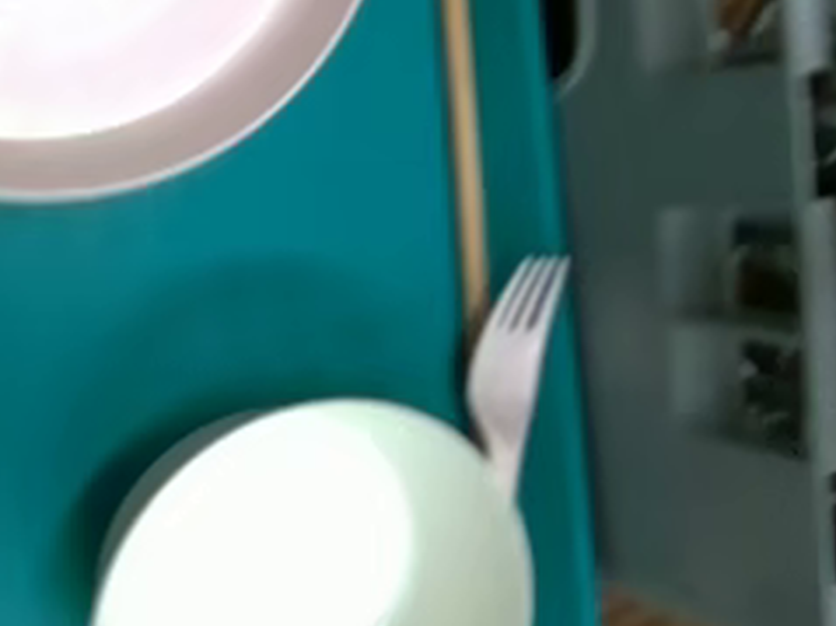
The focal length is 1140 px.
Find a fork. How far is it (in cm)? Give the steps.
Location: (512, 337)
Edge pixels: (486, 456), (533, 259)
Size in pixels = sqrt((533 - 486)**2 + (456 - 259)**2) = 203 px
Real size ~ 5.9 cm
Distance from the camera = focal length * real size / size in pixels = 1140 * 5.9 / 203 = 33.1 cm
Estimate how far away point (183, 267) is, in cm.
30.7
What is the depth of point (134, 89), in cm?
29.1
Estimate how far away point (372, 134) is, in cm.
32.2
